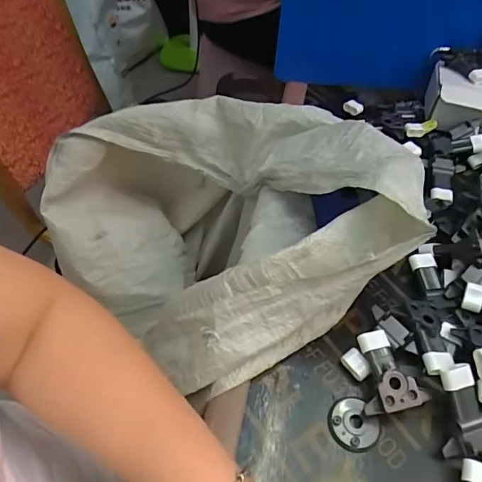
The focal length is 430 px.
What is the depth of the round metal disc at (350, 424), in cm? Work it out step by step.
Opposite edges: (354, 396), (354, 451)
Actual span ~ 4.5 cm
Apparent span = 451 - 396 = 55 px
Distance = focal length * actual span / apparent span = 430 * 4.5 / 55 = 35.2 cm
